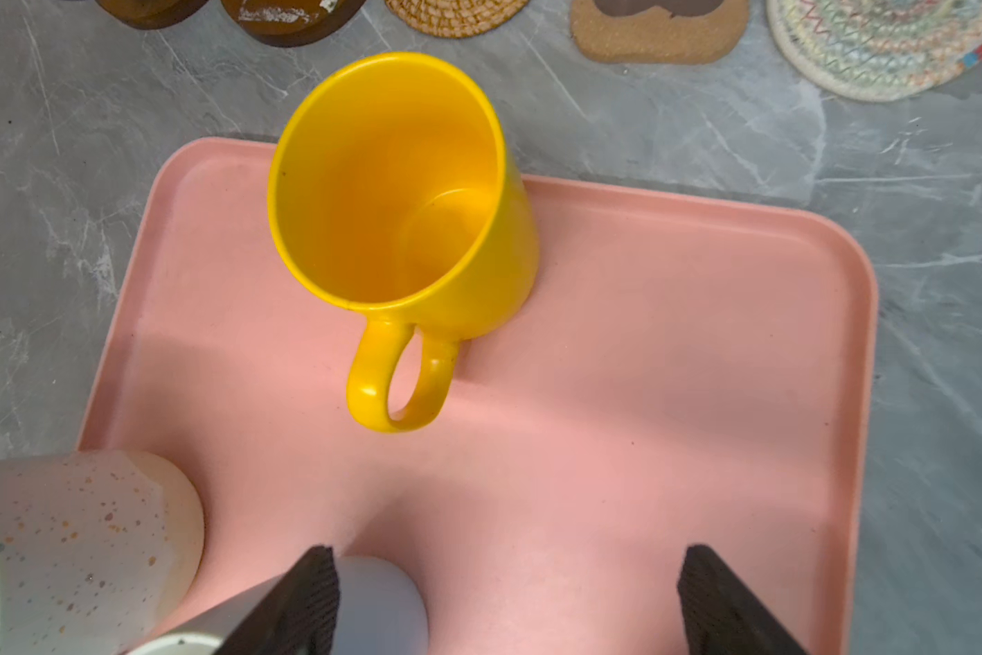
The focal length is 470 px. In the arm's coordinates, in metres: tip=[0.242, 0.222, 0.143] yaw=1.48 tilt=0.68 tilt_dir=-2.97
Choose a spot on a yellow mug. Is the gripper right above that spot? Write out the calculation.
Yellow mug: pixel (404, 176)
Spot straight below the gripper: (568, 472)
Offset right in the image ≈ -0.070 m
Offset up in the image ≈ 0.127 m
Image right, in the arm's axes = (cos(yaw), sin(yaw)) = (cos(1.48), sin(1.48)) = (0.091, 0.996)
Image up, in the arm's axes = (-sin(yaw), cos(yaw)) = (-0.996, 0.091)
Move = offset right * image right + offset up * image up = -0.070 * (0.091, 0.996) + 0.127 * (-0.996, 0.091) = (-0.133, -0.058) m
New position = tip + move = (0.242, 0.222) + (-0.133, -0.058) = (0.109, 0.164) m
Length of the move = sqrt((-0.133)^2 + (-0.058)^2) = 0.145 m
Lined up (within 0.02 m)? 0.145 >= 0.02, so no
